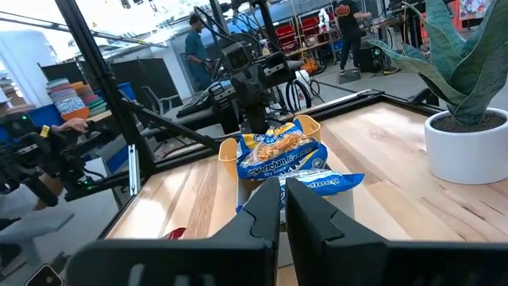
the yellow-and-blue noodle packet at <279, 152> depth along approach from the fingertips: 7.0 inches
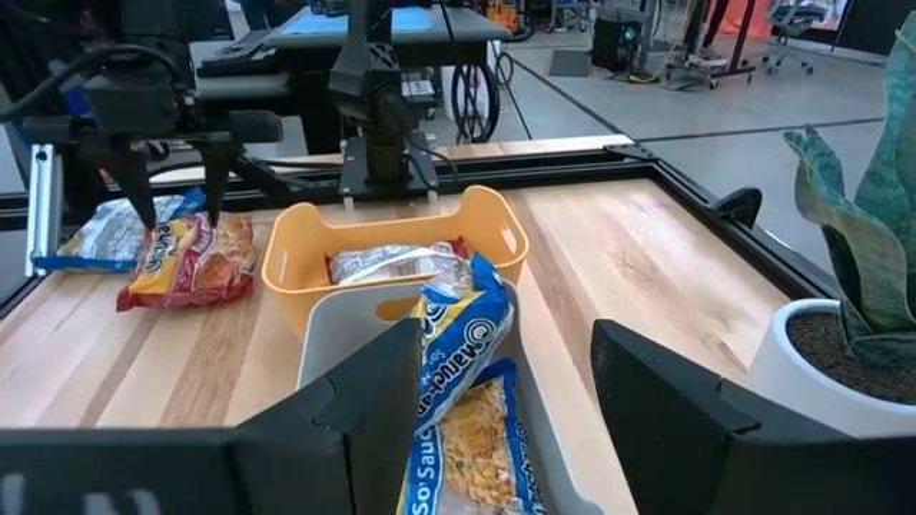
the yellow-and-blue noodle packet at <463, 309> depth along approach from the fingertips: 4.3 inches
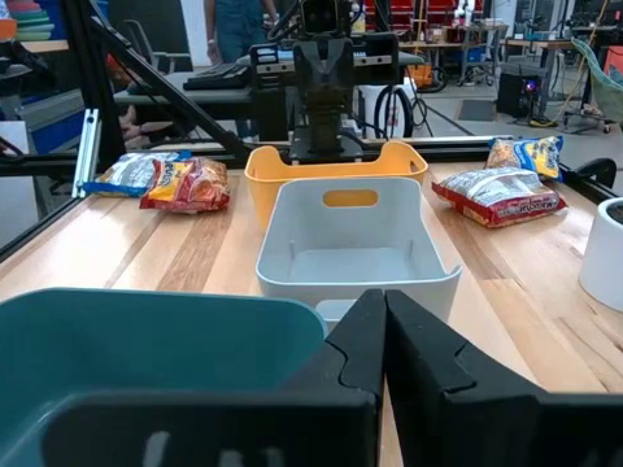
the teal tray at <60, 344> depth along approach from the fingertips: 5.5 inches
